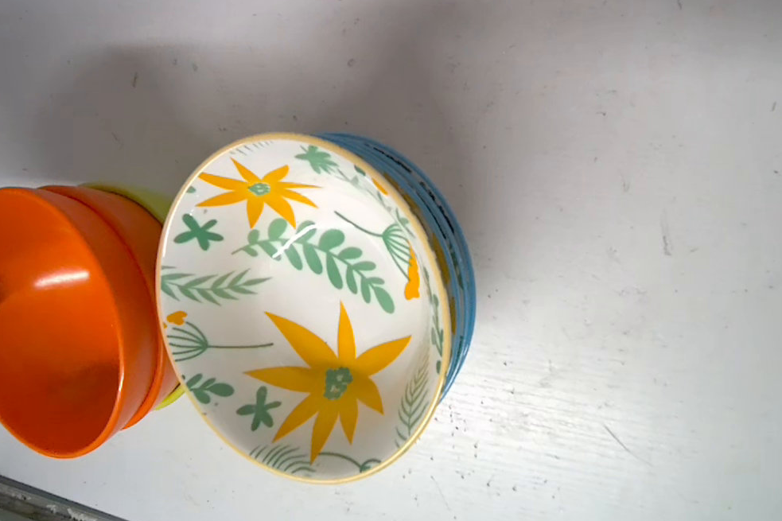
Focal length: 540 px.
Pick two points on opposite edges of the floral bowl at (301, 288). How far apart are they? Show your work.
True size ≈ 12.1 cm
Edge pixels: (266, 135), (341, 480)
Apparent size = √((341 - 266)² + (480 - 135)²) = 353 px
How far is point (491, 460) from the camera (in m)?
0.280
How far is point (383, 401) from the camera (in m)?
0.217
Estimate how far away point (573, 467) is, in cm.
26.6
